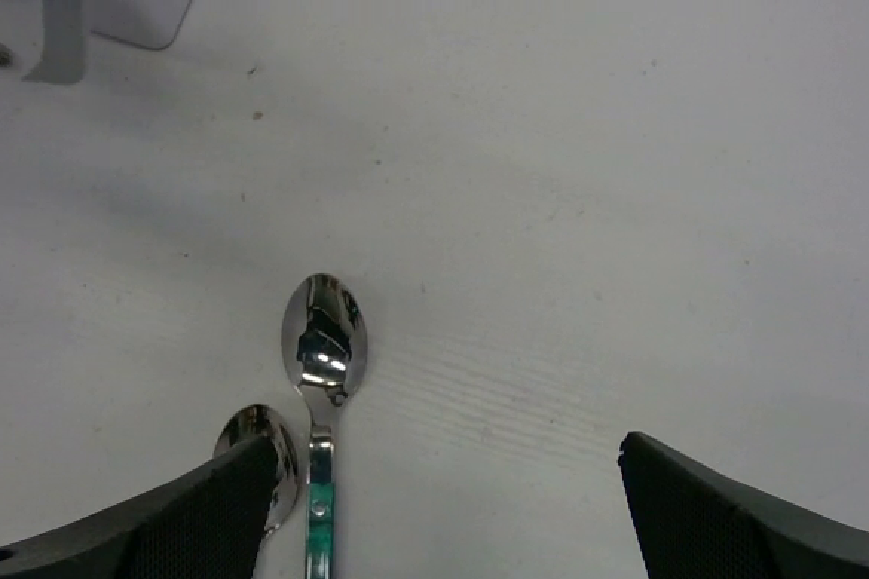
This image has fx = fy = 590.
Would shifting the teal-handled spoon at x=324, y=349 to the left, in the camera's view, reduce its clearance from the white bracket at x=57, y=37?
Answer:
yes
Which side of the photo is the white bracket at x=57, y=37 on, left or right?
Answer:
left
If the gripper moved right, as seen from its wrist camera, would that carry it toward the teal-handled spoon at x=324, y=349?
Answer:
no
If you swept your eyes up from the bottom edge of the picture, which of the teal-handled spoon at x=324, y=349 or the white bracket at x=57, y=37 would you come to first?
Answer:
the teal-handled spoon
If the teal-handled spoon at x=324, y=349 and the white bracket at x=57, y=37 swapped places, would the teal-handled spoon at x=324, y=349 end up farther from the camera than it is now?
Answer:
no
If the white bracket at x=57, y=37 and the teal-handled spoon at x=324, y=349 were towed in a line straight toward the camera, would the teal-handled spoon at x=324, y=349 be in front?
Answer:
no
